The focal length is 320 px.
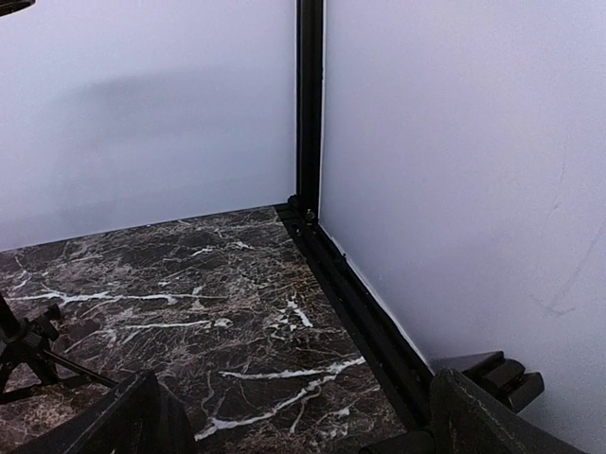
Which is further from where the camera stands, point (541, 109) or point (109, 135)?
point (109, 135)

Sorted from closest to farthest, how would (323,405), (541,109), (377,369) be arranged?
(541,109), (323,405), (377,369)

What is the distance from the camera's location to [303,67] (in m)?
0.420

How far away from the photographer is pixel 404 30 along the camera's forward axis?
9.65 inches

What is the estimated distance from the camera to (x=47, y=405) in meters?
0.185

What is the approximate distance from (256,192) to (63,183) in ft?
0.995

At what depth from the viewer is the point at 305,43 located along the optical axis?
40.1cm

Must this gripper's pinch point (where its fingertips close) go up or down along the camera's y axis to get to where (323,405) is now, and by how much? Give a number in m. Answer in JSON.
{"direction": "down", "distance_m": 0.077}

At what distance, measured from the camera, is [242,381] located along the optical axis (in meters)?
0.230

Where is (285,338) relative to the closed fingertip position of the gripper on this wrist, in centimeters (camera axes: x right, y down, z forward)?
(-0.8, 4.4, 17.7)

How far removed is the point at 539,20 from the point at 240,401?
32.0 centimetres

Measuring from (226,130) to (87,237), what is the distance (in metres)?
0.258

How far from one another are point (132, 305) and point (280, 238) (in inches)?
7.79

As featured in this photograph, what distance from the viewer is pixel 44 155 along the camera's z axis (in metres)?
0.364

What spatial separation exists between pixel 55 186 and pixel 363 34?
1.525ft

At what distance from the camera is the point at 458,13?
0.590 feet

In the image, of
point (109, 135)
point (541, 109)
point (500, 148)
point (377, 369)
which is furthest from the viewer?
point (109, 135)

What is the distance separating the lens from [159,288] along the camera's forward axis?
322 mm

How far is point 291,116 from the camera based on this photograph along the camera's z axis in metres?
0.472

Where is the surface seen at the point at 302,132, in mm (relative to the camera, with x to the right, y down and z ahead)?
(12, -141, 468)

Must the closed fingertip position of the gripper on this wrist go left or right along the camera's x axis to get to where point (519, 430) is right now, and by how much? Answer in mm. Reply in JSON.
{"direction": "right", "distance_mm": 52}

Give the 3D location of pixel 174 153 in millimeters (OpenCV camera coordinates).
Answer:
(-171, -106, 435)

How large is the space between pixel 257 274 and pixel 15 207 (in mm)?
406

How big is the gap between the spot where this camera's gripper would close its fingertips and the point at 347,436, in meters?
0.137

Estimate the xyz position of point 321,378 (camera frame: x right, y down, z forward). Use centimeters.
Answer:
(2.1, 11.7, 23.4)

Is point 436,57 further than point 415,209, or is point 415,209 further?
point 415,209

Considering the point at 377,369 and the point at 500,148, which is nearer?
the point at 500,148
